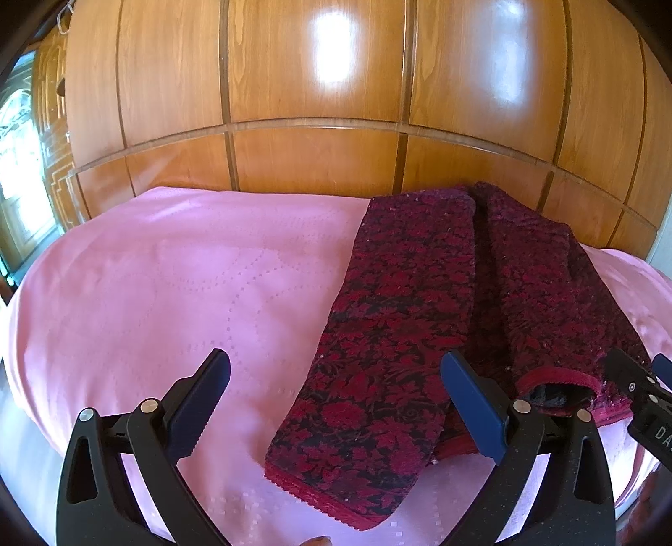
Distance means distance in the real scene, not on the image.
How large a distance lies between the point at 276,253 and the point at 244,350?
0.482 ft

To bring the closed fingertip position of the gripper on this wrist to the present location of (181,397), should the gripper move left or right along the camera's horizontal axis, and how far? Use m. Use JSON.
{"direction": "left", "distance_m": 0.050}

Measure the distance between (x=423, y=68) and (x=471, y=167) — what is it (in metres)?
0.230

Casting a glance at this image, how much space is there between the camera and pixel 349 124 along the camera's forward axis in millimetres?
447

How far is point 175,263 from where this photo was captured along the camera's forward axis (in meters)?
0.307

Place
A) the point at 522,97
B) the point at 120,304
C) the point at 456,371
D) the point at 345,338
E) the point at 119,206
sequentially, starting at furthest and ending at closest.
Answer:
the point at 119,206
the point at 522,97
the point at 120,304
the point at 345,338
the point at 456,371

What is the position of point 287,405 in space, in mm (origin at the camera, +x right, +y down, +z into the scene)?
(-36, 94, 177)

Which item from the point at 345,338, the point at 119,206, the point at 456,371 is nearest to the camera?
the point at 456,371

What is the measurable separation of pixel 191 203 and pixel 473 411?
1.863ft

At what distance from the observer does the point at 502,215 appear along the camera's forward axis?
12.45 inches

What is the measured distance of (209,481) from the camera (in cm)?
12.2

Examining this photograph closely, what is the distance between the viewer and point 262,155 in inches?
20.06

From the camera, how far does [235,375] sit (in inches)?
7.59

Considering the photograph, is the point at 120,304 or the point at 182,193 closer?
the point at 120,304

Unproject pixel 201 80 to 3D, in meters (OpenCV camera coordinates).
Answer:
(-0.289, -0.431, 0.377)

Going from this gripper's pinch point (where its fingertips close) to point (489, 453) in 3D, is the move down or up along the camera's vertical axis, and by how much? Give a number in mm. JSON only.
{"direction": "down", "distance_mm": 20}

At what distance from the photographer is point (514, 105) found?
333 mm

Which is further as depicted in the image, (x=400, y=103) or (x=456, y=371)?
(x=400, y=103)

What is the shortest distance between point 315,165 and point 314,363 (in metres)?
0.449

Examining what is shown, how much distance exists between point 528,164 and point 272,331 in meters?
0.596

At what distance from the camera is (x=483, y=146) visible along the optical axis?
0.421 m

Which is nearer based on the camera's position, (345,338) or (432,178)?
(345,338)

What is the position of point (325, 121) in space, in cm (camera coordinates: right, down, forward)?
(-2.1, -31.6, 44.4)

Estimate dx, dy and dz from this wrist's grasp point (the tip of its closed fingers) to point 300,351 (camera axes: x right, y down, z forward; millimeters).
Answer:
(-30, 25, 85)

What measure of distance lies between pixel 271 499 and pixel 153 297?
0.254m

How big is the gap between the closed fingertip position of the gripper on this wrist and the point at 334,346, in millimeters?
69

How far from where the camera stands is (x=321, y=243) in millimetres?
341
